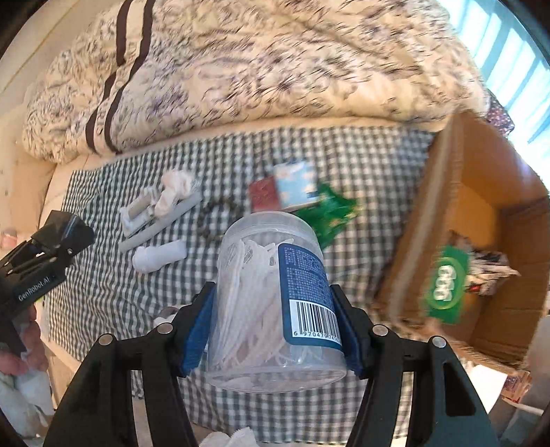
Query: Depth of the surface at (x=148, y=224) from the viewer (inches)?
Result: Looking through the camera, the surface at (x=148, y=224) is about 15.2 in away.
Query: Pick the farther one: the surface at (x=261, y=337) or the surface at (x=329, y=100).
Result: Of the surface at (x=261, y=337) and the surface at (x=329, y=100), the more distant from the viewpoint is the surface at (x=329, y=100).
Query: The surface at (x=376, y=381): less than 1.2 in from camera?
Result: nope
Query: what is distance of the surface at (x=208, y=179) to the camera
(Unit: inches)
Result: The surface at (x=208, y=179) is at a depth of 14.9 in.
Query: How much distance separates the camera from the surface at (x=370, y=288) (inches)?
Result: The surface at (x=370, y=288) is at a depth of 10.6 in.
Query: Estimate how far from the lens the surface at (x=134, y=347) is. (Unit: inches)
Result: The z-distance from the camera to the surface at (x=134, y=347) is 2.4 in.
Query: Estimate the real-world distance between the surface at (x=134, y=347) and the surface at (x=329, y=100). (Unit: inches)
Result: The distance of the surface at (x=134, y=347) from the surface at (x=329, y=100) is about 15.6 in.
